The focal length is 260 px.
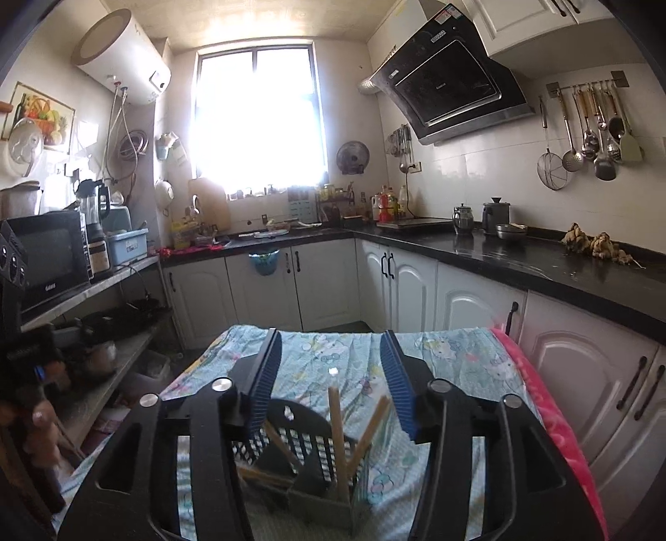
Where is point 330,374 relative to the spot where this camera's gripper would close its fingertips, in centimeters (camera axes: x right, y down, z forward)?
(-0.1, 17.4, 37.5)

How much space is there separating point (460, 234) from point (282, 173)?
1.49m

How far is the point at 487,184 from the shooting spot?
1.10 meters

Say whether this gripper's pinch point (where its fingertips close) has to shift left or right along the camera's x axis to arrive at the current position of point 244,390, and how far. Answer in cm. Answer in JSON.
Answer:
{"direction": "left", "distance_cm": 3.1}

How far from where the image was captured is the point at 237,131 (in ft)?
5.97

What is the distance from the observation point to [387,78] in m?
1.19

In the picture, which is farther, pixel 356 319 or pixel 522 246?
pixel 356 319

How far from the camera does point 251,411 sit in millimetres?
73

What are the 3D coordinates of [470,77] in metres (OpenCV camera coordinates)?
(0.639, -0.898, 0.775)

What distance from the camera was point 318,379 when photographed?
0.49 meters

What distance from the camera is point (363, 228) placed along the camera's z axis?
1.61 m

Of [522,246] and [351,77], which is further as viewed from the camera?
[351,77]

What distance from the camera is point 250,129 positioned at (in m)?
1.85

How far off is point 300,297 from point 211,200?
1.05m

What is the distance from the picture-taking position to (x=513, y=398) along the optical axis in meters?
0.07

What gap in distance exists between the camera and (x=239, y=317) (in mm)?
1538

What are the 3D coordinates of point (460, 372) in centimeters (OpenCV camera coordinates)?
(26.0, 19.9, 43.7)

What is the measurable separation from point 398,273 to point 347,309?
2.136 ft

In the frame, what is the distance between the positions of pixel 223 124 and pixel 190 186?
61.8 cm

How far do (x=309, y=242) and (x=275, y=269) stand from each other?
0.866 feet

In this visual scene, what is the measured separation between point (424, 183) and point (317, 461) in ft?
5.90

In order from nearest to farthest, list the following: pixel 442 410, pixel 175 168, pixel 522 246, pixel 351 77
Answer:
pixel 442 410 < pixel 522 246 < pixel 175 168 < pixel 351 77

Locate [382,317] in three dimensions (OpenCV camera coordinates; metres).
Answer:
(0.296, 0.251, 1.428)

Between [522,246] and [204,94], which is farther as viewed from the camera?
[204,94]

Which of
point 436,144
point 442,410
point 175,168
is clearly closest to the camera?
point 442,410

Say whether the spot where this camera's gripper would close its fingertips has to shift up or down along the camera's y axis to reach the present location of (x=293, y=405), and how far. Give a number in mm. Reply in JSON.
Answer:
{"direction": "down", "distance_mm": 94}

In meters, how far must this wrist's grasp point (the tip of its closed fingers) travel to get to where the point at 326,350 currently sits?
0.49
